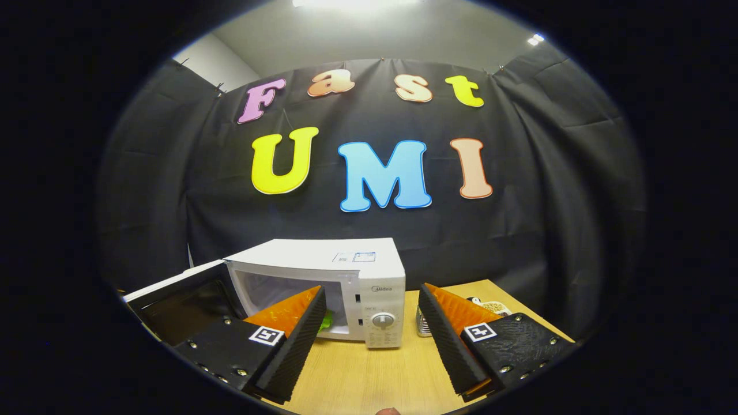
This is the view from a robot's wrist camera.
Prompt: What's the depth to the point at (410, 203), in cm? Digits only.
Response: 67.2

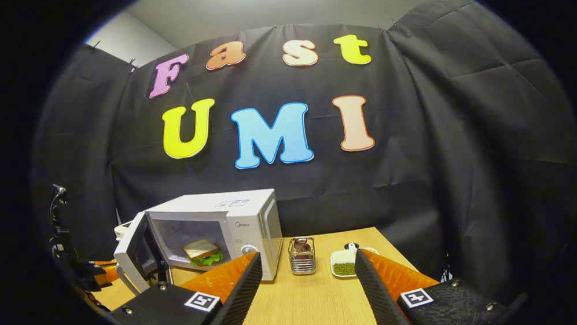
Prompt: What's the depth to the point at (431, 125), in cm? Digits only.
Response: 64.3

